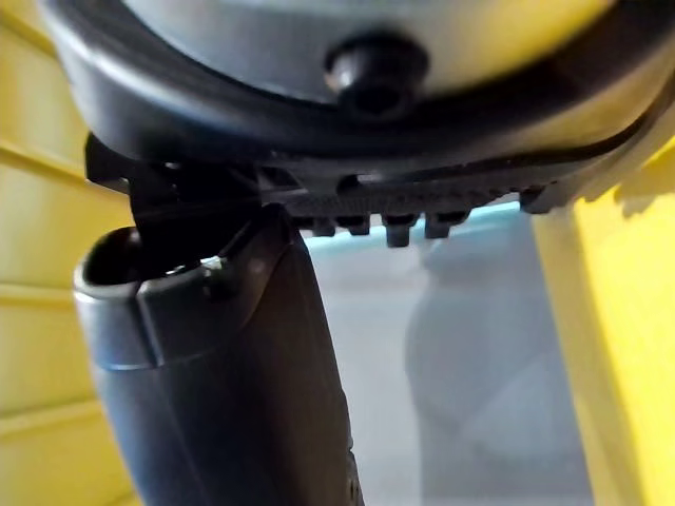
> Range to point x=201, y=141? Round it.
Its depth is about 6 centimeters.
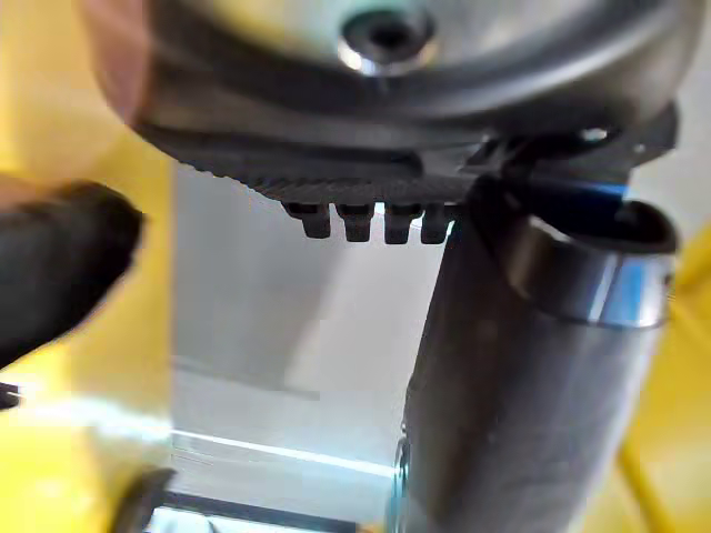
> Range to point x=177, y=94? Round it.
Its depth is about 5 centimeters.
